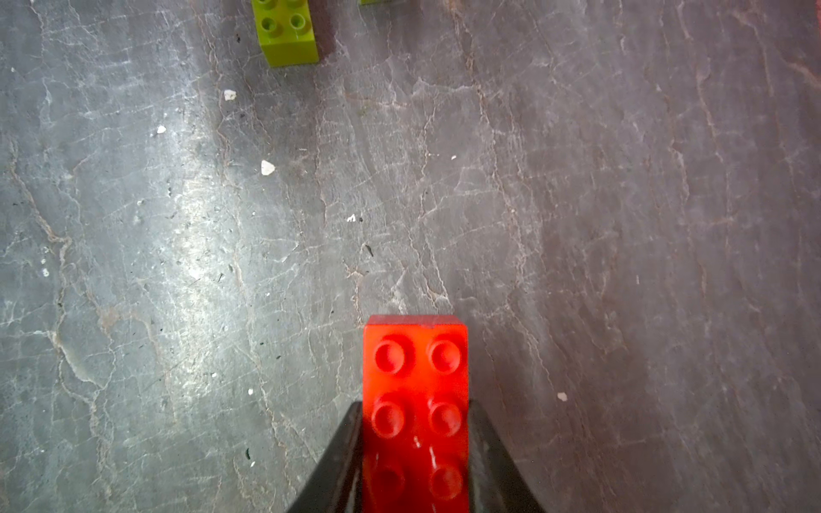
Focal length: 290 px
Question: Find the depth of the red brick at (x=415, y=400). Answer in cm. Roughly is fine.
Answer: approximately 8 centimeters

